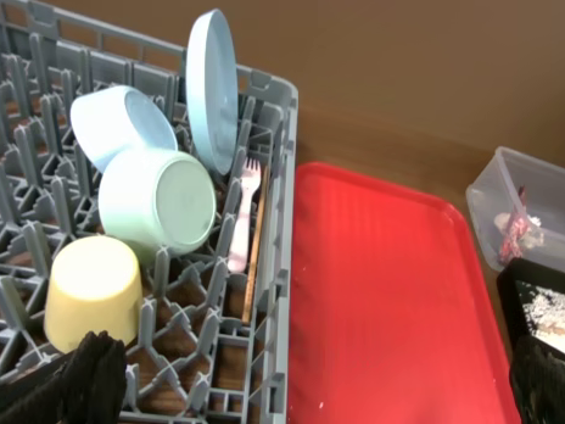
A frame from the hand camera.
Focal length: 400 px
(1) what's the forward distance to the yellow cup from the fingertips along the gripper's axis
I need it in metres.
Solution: 0.15 meters
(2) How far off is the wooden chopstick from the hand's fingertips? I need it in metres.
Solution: 0.34 meters
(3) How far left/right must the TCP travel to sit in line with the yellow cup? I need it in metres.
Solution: 0.16 meters to the left
